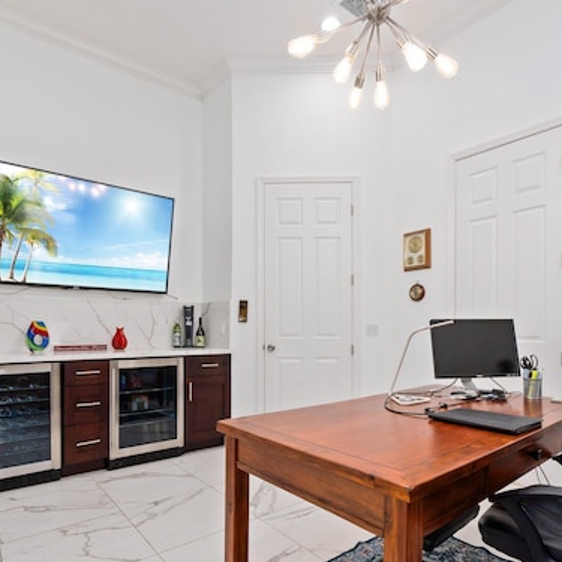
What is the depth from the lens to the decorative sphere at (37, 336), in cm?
335.7
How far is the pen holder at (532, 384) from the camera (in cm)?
201.8
